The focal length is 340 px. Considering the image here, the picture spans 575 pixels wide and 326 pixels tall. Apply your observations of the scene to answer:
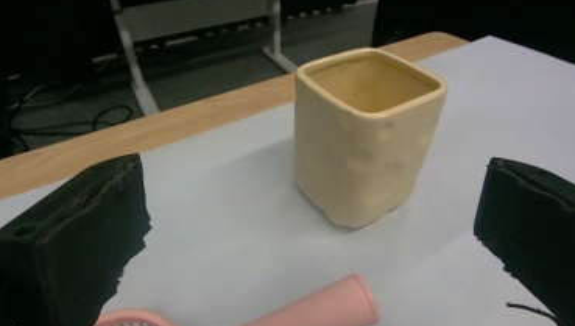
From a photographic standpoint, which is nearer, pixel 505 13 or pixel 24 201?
pixel 24 201

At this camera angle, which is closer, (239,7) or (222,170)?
(222,170)

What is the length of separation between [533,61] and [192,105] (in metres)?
0.49

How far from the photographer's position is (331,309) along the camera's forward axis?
0.19 m

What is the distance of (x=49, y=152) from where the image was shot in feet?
1.22

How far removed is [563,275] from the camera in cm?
6.8

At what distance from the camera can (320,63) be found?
0.814ft

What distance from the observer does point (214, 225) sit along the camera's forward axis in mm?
275

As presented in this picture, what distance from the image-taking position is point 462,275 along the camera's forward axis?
24.4 centimetres

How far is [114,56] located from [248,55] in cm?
73.0

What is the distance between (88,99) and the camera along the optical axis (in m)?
1.60

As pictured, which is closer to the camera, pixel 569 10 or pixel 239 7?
pixel 569 10

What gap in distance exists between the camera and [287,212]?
285 millimetres

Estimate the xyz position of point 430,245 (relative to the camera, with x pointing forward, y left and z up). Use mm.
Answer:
(262, -110, -63)

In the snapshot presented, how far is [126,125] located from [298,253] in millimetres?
282

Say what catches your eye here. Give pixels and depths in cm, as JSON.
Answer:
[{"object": "cream square-sided cup", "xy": [368, 134], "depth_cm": 20.4}]

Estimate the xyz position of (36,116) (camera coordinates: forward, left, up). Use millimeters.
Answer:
(1497, 1143, 213)

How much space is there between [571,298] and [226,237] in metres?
0.23
